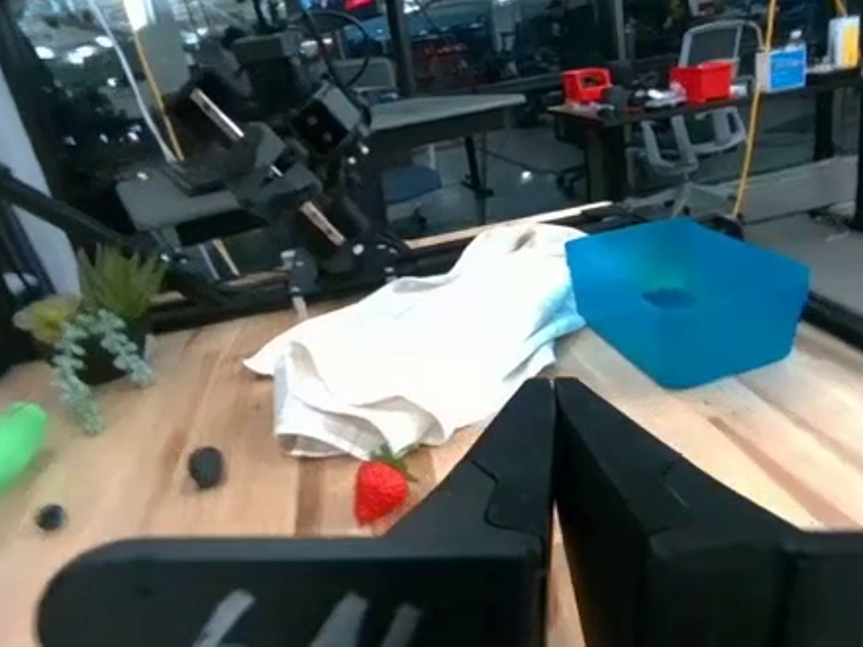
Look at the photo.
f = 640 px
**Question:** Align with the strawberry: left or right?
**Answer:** left

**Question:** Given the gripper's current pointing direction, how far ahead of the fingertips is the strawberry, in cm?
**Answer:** 20.8

